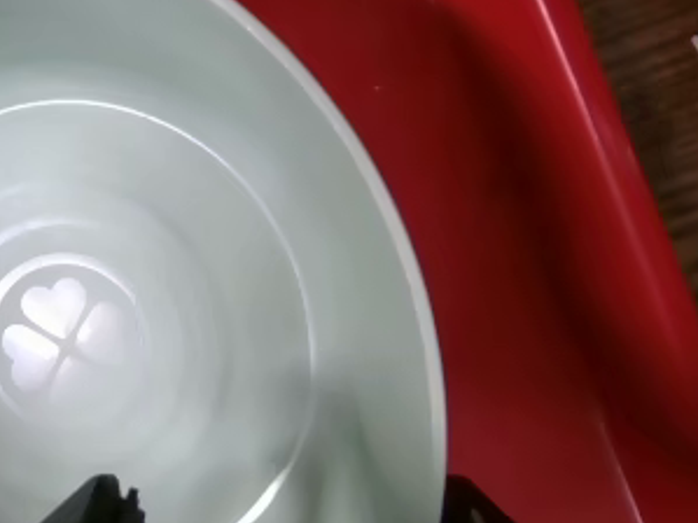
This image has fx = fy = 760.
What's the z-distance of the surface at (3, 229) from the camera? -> Roughly 5.0 in from the viewpoint.
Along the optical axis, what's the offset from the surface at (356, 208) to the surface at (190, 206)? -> Roughly 1.5 in farther from the camera.
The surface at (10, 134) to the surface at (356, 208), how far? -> About 2.8 in.
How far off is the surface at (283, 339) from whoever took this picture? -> Around 4.9 in.
